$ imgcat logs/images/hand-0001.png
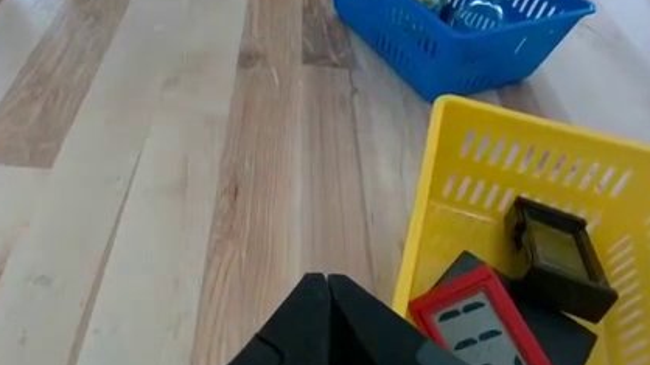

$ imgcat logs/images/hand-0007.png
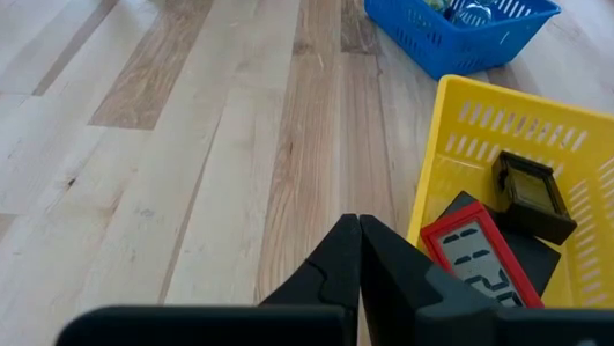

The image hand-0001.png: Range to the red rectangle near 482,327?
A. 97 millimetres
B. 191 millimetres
B. 191 millimetres
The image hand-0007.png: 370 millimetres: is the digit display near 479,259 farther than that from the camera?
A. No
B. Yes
A. No
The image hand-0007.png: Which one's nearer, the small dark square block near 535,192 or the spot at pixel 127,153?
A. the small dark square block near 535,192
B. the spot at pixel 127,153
A. the small dark square block near 535,192
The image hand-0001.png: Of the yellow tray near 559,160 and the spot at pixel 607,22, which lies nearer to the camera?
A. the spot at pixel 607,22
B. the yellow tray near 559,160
B. the yellow tray near 559,160
